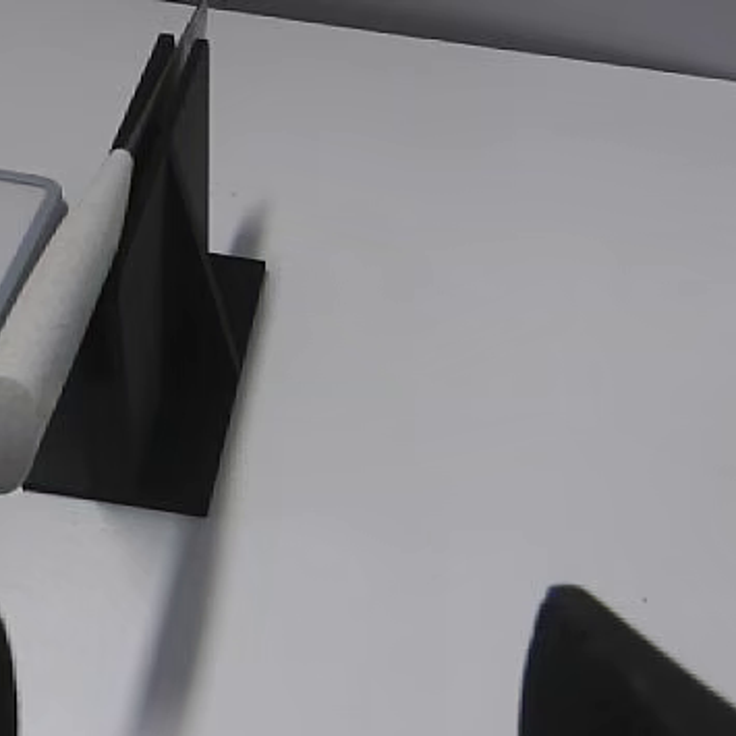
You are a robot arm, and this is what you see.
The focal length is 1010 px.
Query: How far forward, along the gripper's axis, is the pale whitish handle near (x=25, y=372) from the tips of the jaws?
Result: about 0.151m
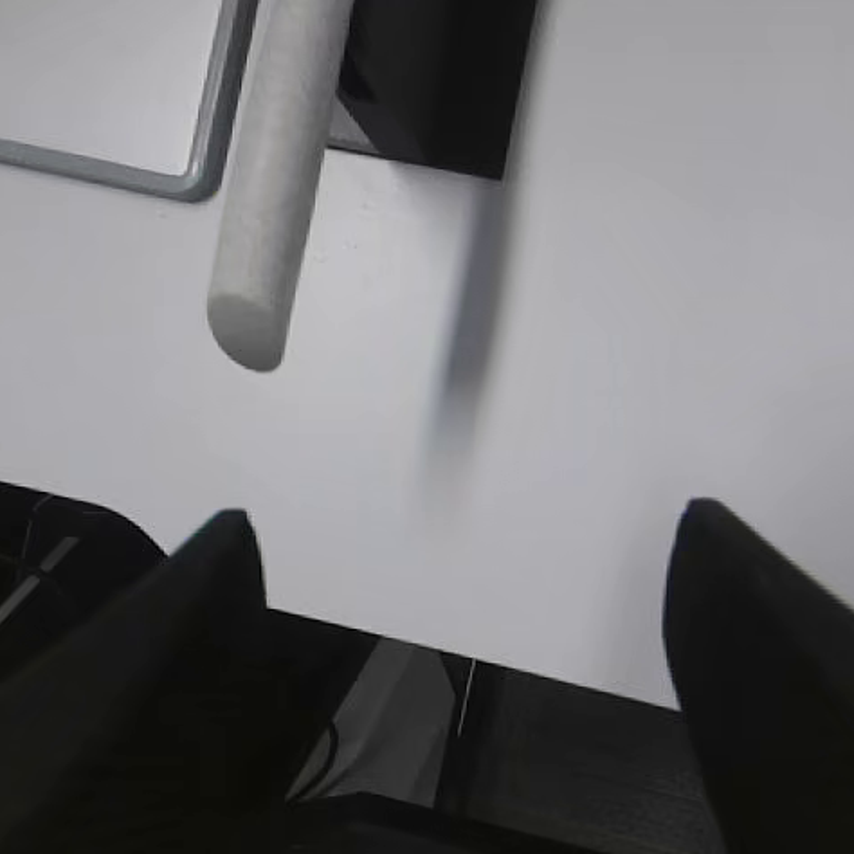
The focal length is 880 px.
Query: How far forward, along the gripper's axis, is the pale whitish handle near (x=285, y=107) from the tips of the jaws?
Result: about 0.118m
